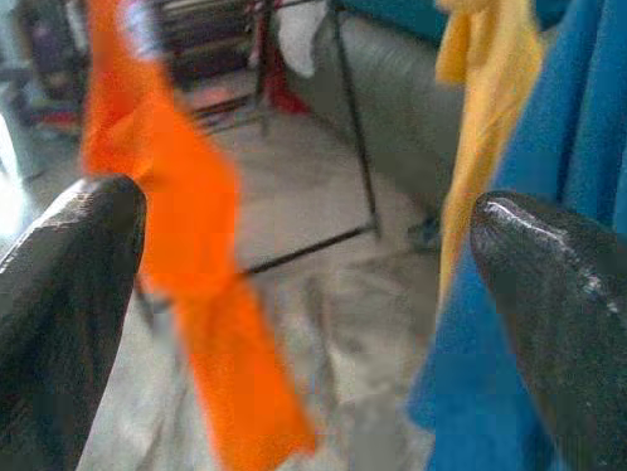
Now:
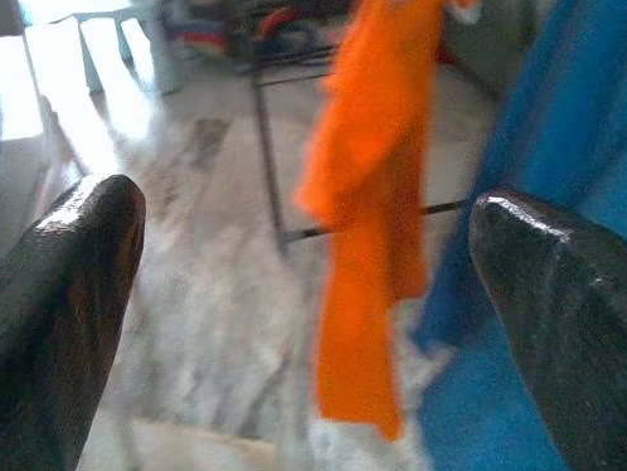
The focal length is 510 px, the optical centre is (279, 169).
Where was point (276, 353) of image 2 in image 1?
[146, 434]
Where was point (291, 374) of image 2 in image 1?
[163, 451]
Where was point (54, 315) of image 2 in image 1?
on the gripper
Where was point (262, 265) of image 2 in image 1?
[131, 341]
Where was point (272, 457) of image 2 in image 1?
out of view
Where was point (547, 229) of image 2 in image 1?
on the gripper
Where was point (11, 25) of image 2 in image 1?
out of view
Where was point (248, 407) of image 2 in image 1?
out of view
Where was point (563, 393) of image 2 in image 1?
on the gripper
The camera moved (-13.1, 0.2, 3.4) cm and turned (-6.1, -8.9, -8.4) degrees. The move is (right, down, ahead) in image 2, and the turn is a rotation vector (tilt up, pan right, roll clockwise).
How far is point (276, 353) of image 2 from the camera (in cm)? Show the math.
In image 1: (146, 434)
Lens distortion: small
Corrected for the turn = (146, 434) rotated by (6.1, 8.9, 8.4) degrees = (201, 347)
Disparity in x = 201 - 276 = -75 px
Pixels from centre = 201 - 279 = -78 px
Depth = (focal length × move right - pixels from centre × move ahead) / disparity = (510 × (-13.1) - (-78) × 3.4) / (-75) = (-6681 - (-265.2)) / (-75) = -6415.8 / (-75) = 85.5 cm
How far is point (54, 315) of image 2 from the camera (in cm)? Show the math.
In image 1: it moves with the camera, so can't triangulate
Estimated depth ≈ 6.2 cm
